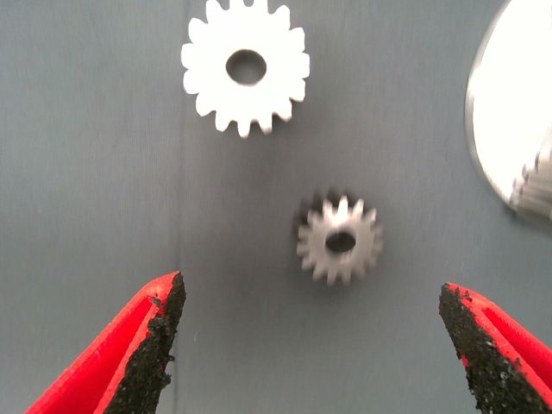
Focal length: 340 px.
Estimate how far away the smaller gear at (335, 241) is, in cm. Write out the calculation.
Real span ~ 4.2 cm
Edge pixels: (298, 241), (382, 241)
Span in pixels = 382 - 298 = 84 px
Depth = focal length * real span / span in pixels = 340 * 4.2 / 84 = 17.0 cm
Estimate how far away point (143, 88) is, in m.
0.160
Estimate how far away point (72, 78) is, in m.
0.157
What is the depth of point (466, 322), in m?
0.084
